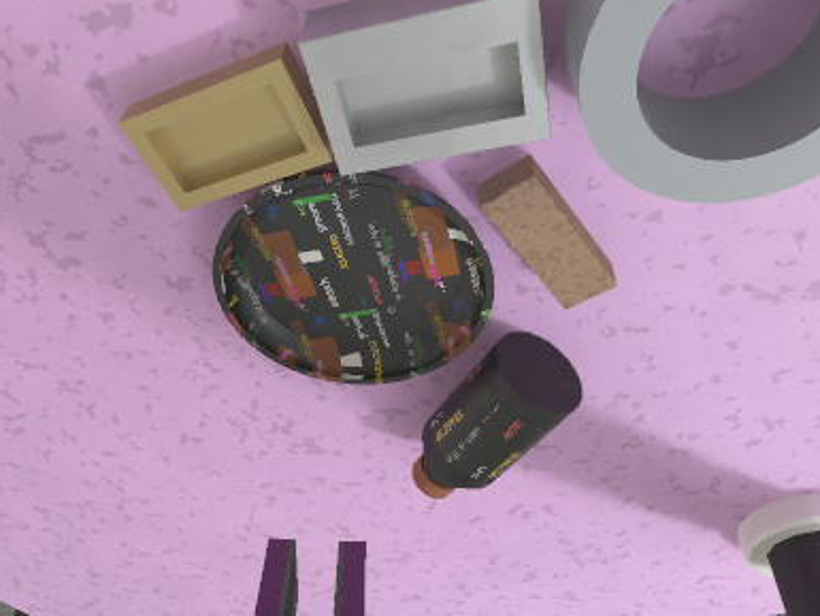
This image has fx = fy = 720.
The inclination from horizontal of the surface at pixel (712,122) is 90°.
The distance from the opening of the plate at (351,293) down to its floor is 1.3 centimeters.
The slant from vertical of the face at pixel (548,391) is 0°.
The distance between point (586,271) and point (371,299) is 11.2 centimeters.
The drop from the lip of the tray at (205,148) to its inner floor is 0.8 centimeters.
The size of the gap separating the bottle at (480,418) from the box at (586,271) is 3.7 centimeters.
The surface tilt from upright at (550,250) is 90°.
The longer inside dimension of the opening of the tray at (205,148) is 6.5 centimeters.
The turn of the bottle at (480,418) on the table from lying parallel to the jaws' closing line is 66°.
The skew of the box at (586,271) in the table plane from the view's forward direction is 39°.
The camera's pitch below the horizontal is 46°.
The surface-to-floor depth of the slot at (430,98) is 1.2 centimeters.
